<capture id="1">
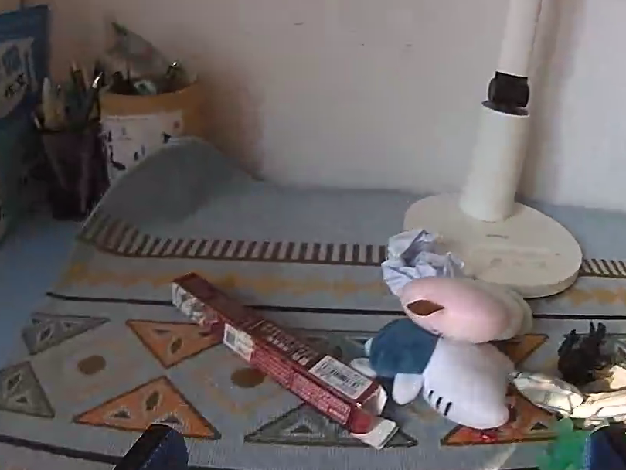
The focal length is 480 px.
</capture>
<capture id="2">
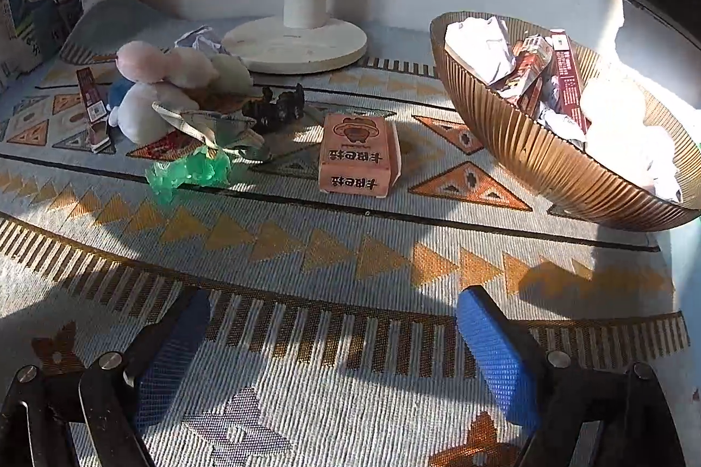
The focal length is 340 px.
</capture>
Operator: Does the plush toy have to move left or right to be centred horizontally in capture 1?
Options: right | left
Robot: left
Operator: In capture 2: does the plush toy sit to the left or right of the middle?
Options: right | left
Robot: left
